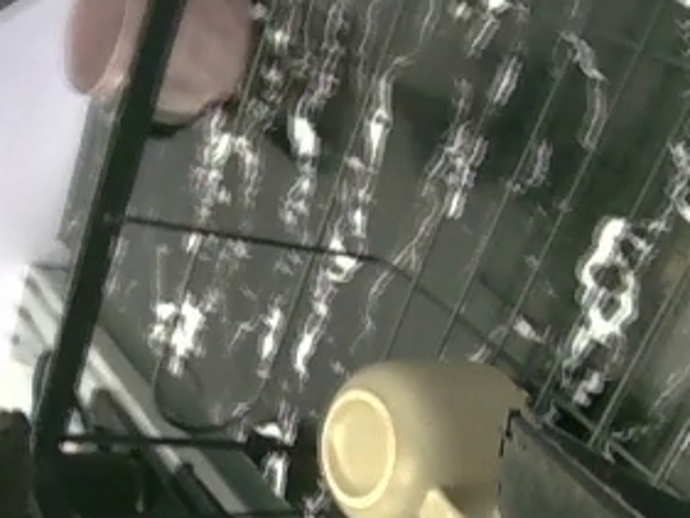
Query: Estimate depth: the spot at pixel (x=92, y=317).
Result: approx. 14.2 inches
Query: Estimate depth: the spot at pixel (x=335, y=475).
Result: approx. 13.3 inches
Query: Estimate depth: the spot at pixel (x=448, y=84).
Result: approx. 17.1 inches
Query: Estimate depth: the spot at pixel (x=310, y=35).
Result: approx. 20.7 inches
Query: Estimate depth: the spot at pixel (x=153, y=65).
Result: approx. 13.2 inches
